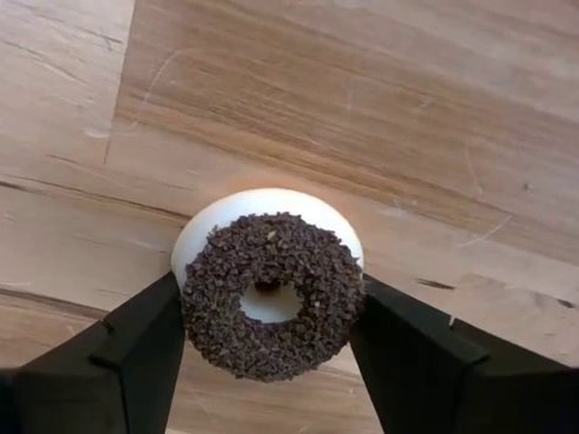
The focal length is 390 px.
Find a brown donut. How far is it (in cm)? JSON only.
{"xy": [269, 247], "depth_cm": 8.8}
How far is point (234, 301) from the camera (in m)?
0.09
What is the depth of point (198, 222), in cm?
9.7
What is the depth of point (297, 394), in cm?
12.7
